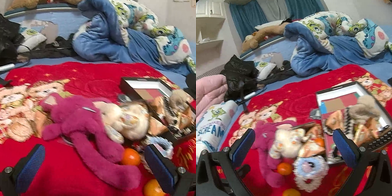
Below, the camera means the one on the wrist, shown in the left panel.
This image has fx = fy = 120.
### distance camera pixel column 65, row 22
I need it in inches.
About 39.5 in

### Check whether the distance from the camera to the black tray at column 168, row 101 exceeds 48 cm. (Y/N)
N

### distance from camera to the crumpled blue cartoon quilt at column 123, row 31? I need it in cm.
About 76.2 cm

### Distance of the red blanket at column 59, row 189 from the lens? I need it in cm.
About 12.8 cm

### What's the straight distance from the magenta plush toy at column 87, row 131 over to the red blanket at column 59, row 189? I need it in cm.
About 10.6 cm

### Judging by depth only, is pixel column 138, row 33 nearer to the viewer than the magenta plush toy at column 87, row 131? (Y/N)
N

